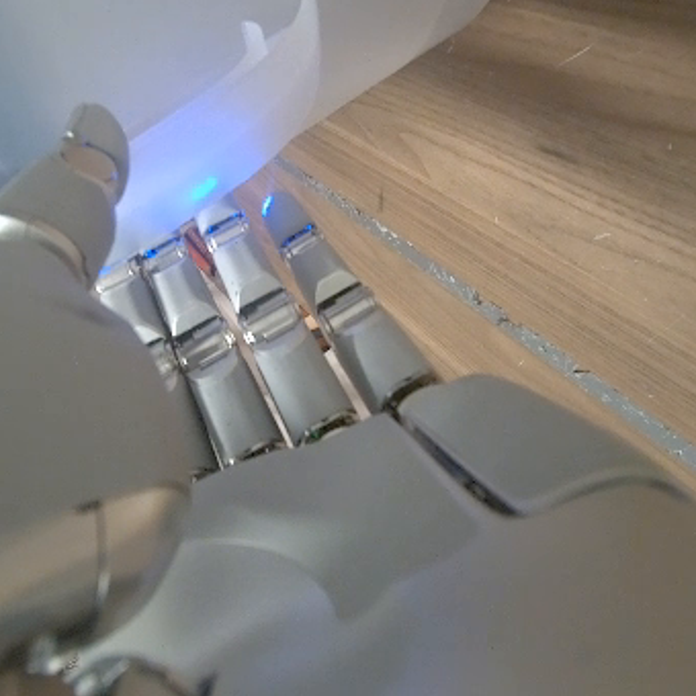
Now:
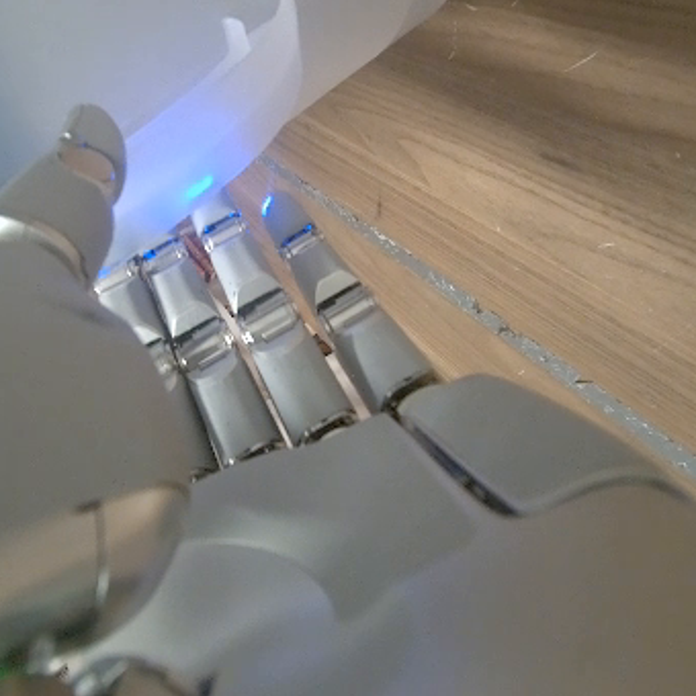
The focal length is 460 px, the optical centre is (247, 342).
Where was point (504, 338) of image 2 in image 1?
[504, 329]
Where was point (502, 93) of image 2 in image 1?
[500, 86]
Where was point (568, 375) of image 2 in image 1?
[566, 365]
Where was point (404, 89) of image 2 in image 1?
[404, 82]
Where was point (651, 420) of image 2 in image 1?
[648, 409]
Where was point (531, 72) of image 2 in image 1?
[527, 66]
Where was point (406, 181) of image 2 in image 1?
[407, 174]
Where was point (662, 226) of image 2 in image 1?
[656, 217]
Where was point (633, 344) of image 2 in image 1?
[629, 334]
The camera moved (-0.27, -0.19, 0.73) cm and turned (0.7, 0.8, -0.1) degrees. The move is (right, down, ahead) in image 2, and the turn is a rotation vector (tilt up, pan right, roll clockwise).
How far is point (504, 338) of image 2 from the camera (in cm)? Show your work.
Match in image 1: (504, 329)
Lens distortion: small
With the camera's turn undone = (504, 329) rotated by (-0.7, -0.8, 0.1) degrees = (496, 335)
Parallax in x = 496 - 504 = -8 px, too small to triangulate
Depth ≈ 35.4 cm
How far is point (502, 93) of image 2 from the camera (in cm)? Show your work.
Match in image 1: (500, 86)
Lens distortion: small, but non-square pixels can throw off triangulation
Depth ≈ 25.1 cm
